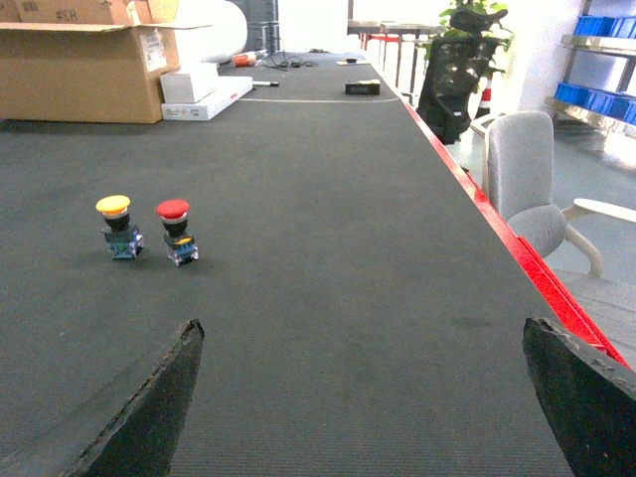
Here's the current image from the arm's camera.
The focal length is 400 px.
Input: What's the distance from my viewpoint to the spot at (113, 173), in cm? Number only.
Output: 80.1
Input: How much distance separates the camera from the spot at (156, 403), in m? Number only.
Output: 0.077
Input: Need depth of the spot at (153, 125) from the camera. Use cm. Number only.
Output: 111.4
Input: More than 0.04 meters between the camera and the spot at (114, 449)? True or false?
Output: true
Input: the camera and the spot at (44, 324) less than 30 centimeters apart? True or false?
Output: false
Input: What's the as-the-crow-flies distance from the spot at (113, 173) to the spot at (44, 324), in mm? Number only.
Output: 470
